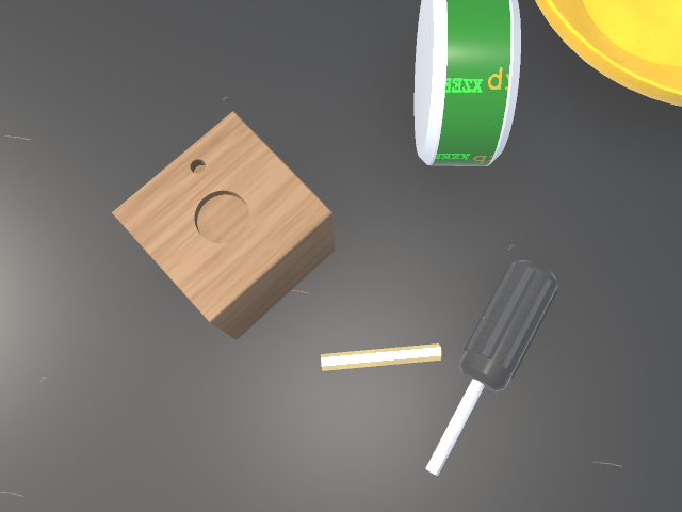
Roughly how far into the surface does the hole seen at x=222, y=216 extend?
5 millimeters.
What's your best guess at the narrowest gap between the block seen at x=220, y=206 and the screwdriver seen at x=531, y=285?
76 millimeters.
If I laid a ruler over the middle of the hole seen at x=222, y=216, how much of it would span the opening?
22 millimeters.
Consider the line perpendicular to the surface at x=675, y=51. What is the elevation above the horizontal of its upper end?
90 degrees.
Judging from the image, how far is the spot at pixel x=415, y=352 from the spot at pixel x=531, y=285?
61 millimeters.
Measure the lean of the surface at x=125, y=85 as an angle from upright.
90 degrees.
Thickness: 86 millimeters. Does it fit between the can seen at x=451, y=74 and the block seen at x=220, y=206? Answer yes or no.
No.
